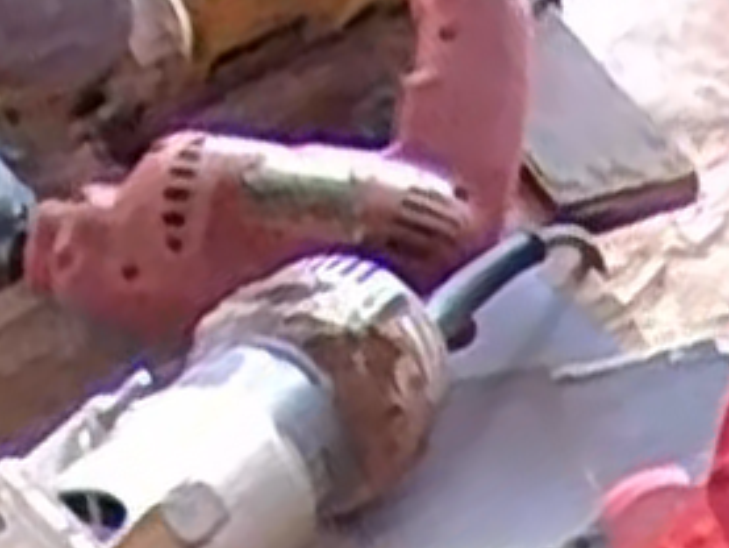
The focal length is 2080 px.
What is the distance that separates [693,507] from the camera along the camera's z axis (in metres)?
0.680

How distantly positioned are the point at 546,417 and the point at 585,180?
0.410 feet

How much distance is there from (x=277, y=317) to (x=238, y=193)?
8.8 centimetres

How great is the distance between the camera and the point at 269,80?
33.82 inches

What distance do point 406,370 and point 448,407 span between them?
0.146ft

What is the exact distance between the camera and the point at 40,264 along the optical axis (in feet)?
2.516

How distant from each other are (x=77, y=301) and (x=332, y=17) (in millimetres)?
177

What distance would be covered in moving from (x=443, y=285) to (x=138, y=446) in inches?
6.04

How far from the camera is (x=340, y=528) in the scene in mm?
692

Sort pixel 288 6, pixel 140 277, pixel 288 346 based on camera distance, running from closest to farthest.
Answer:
1. pixel 288 346
2. pixel 140 277
3. pixel 288 6

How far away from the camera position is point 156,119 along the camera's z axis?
838mm

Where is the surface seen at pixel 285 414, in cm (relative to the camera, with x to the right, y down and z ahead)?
(-2.5, 4.4, 65.4)

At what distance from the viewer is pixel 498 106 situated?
805 millimetres

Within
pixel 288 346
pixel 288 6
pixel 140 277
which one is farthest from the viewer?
pixel 288 6

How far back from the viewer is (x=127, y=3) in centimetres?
79.5

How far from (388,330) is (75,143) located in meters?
0.200

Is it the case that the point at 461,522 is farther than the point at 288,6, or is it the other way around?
the point at 288,6

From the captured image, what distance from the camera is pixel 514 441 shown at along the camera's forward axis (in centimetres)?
72.7

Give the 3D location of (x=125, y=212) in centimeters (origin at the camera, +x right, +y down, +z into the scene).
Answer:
(-8.7, -2.3, 75.4)

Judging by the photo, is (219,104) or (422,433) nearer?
(422,433)

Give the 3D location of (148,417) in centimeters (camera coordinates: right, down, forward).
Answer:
(-6.6, 4.4, 62.9)

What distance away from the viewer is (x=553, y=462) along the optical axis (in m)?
0.726
